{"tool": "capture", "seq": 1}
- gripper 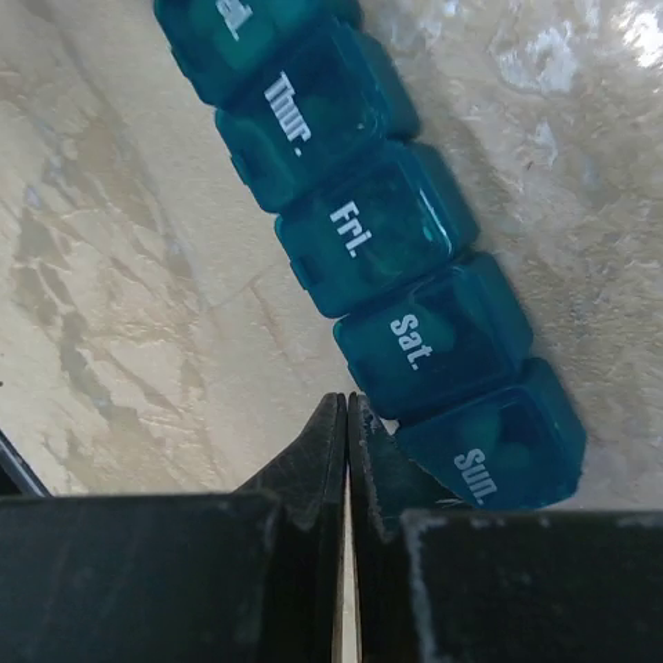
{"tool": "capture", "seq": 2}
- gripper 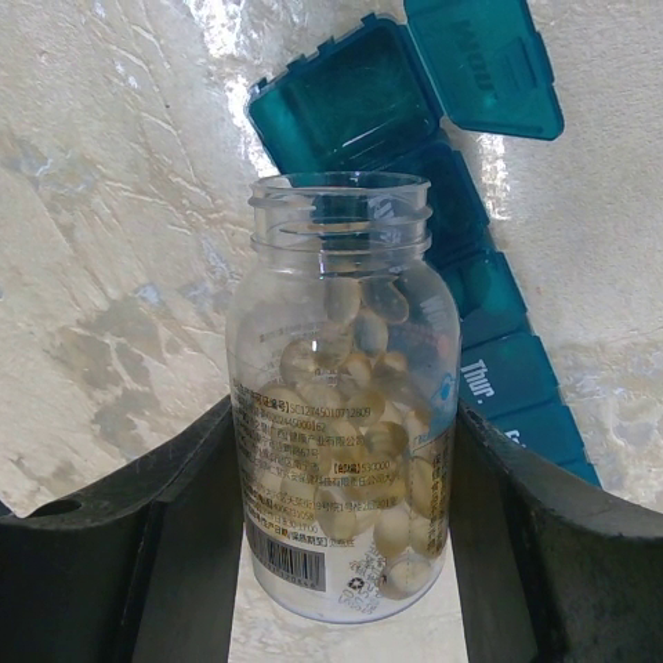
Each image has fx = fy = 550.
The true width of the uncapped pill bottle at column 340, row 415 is 1.9 inches.
